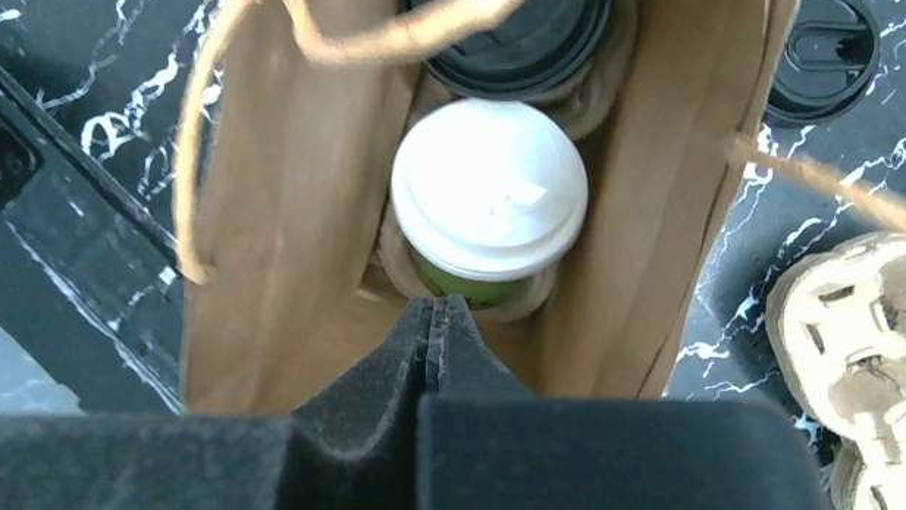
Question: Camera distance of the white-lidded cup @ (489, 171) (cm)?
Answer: 28.5 centimeters

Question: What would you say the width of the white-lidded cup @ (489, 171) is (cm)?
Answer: 8.9 centimeters

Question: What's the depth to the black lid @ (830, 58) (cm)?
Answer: 37.7 centimeters

